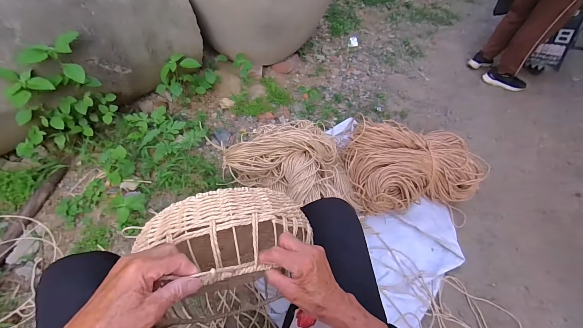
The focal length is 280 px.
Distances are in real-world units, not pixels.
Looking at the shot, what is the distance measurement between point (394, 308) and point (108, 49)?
1.296 metres

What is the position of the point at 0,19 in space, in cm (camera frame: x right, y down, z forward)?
(-84.8, -42.2, 80.5)

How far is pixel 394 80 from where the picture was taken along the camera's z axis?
1857 mm

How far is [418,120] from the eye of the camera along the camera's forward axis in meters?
1.616

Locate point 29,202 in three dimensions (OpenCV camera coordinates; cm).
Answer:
(-88.0, 13.0, 92.6)

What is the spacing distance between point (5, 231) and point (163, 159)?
1.637ft

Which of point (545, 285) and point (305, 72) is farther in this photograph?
point (305, 72)

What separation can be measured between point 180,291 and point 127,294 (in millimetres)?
53

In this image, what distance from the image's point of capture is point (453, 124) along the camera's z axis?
1.600 meters

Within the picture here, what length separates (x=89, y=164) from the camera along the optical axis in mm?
1061

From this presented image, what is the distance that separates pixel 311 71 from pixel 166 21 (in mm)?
884

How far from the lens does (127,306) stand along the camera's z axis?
0.254 metres

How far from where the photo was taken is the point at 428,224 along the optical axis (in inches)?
42.60

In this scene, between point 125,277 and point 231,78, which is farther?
point 231,78

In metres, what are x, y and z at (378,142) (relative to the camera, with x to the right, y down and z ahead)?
(0.354, -0.088, 1.129)

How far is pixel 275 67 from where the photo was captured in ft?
5.403

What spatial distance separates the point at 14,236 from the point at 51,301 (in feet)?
2.100

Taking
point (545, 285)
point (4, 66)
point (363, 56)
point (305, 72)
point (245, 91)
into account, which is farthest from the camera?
point (363, 56)

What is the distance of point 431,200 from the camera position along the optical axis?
1163 millimetres

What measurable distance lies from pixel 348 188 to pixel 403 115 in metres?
0.780

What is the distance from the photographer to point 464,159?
1.080 meters

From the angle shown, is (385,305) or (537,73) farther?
(537,73)

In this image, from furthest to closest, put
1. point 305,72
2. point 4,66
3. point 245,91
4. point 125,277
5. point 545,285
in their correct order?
point 305,72
point 245,91
point 545,285
point 4,66
point 125,277
